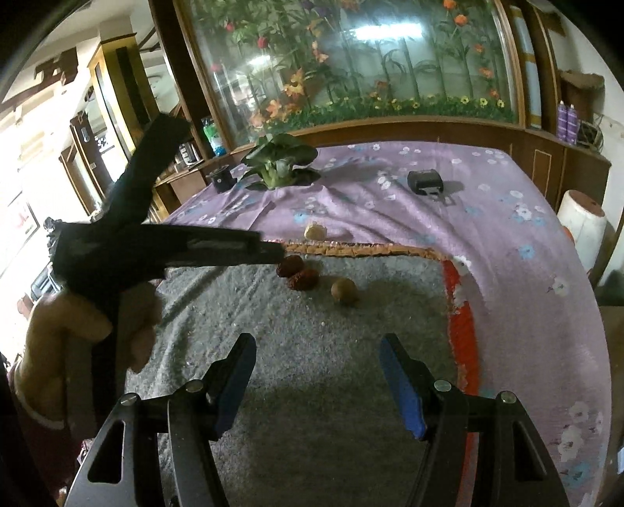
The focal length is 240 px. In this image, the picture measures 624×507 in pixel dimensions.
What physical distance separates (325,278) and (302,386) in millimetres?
110

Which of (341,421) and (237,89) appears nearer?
(341,421)

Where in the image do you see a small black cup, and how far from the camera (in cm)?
(221, 179), 57.6 cm

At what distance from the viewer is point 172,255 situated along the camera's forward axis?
0.341ft

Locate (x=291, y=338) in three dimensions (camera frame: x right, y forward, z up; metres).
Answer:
(-0.019, 0.196, -0.051)

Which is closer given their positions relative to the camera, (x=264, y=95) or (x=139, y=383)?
(x=139, y=383)

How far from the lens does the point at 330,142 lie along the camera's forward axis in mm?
1194

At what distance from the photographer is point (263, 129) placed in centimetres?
129.5

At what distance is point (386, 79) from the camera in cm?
90.0

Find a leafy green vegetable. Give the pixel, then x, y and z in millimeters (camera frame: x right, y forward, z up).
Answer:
(279, 162), at (-63, 399, 209)

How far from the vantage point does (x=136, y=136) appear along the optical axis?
1.462m

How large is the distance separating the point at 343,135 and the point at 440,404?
4.438ft

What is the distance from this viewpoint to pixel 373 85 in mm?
946

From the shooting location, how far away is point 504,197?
0.259 metres

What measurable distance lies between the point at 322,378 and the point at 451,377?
91 mm

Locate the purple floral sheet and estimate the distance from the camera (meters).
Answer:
(488, 242), 0.214 meters

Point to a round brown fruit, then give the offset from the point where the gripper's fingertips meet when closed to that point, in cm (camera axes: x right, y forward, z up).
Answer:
(344,291), offset (2.3, 6.6, 2.5)

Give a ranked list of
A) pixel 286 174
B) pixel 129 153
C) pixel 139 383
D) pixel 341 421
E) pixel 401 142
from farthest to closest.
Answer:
1. pixel 129 153
2. pixel 401 142
3. pixel 286 174
4. pixel 139 383
5. pixel 341 421

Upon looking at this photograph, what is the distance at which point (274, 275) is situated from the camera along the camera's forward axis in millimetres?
259

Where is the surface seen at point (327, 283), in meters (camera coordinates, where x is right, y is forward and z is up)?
(0.012, 0.231, -0.006)

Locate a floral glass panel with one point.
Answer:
(351, 78)

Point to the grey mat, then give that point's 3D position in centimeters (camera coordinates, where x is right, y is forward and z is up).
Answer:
(312, 371), at (-0.1, 16.9, -6.9)

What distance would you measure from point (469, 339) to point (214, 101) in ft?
5.870
